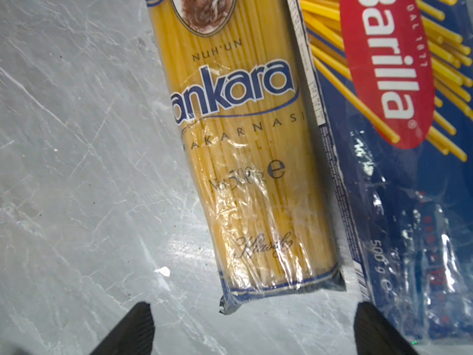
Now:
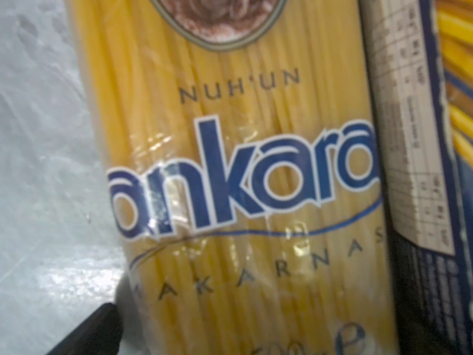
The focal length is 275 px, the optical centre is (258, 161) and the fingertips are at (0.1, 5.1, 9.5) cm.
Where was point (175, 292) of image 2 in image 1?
[197, 145]
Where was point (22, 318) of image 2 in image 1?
[146, 183]
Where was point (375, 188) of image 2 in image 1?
[290, 93]
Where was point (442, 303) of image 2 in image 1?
[328, 152]
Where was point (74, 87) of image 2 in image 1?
[160, 67]
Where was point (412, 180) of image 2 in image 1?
[310, 88]
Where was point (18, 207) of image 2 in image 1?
[141, 128]
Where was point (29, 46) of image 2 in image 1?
[142, 51]
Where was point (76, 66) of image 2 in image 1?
[159, 56]
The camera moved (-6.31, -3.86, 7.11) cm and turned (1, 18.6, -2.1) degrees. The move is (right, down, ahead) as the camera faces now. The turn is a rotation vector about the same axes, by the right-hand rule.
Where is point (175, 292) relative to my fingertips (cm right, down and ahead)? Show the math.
In image 1: (197, 145)
Lens distortion: small, but non-square pixels can throw off triangulation
Depth ≈ 6.8 cm
Right of the camera ≈ -2.1 cm
Down from the camera ≈ 3.0 cm
From the fingertips = (right, down, depth) − fingertips = (-2.1, 3.0, 6.8) − (0.1, 5.1, 9.5) = (-2.2, -2.1, -2.7) cm
Between the fingers? no
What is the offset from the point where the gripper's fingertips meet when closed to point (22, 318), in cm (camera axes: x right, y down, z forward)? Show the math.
In image 1: (146, 183)
Lens distortion: small
Corrected for the turn = (146, 183) rotated by (-1, -18.6, 2.1) degrees = (20, 186)
Parallax in y = 186 − 318 = -132 px
Pixels from centre = 186 − 161 = 25 px
Depth = (focal length × move down − pixels from centre × move ahead) ÷ parallax = (275 × (-3.86) − 25 × 7.11) ÷ (-132) = (-1061.5 − 177.75) ÷ (-132) = -1239.25 ÷ (-132) = 9.4 cm
Right of the camera ≈ -8.1 cm
Down from the camera ≈ 5.0 cm
From the fingertips = (right, down, depth) − fingertips = (-8.1, 5.0, 9.4) − (0.1, 5.1, 9.5) = (-8.2, -0.1, -0.1) cm
Between the fingers? no
